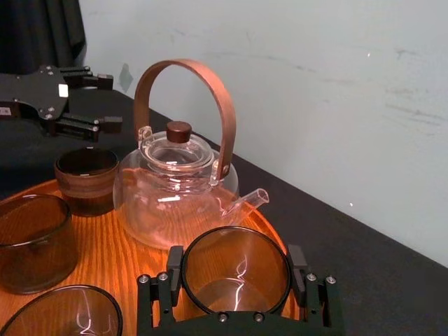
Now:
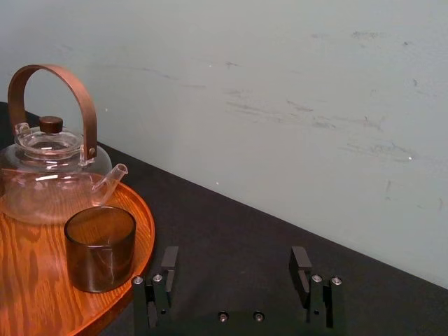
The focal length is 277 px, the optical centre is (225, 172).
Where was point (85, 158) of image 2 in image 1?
[218, 177]
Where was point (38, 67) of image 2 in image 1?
[171, 63]
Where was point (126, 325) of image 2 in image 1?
out of view
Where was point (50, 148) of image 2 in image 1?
[176, 163]
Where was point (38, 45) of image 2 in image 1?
[151, 31]
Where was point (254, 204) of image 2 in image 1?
[404, 240]
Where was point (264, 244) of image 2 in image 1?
[438, 313]
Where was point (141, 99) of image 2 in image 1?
[261, 93]
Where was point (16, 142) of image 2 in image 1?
[139, 148]
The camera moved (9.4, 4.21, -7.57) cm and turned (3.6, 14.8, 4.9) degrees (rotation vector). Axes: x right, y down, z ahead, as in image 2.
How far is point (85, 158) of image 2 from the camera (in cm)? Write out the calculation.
In image 1: (218, 177)
Lens distortion: small
Corrected for the turn = (218, 177) rotated by (-3.6, -14.8, -4.9) degrees = (145, 199)
Disparity in x = 145 - 85 = 60 px
Pixels from centre = 145 - 225 = -80 px
Depth = (focal length * move right - pixels from centre * move ahead) / disparity = (277 * 9.4 - (-80) * (-7.57)) / 60 = (2603.8 - 605.6) / 60 = 1998.2 / 60 = 33.3 cm
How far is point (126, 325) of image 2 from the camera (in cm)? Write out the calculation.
In image 1: out of view, so can't triangulate
Depth by eye: about 24.6 cm
